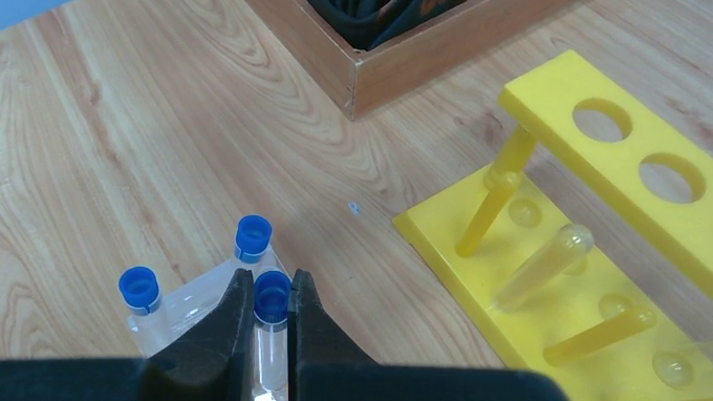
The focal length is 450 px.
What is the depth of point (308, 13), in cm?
27.2
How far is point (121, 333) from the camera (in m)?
0.238
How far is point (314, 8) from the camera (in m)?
0.273
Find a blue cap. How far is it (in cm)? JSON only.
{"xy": [255, 227], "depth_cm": 17.0}
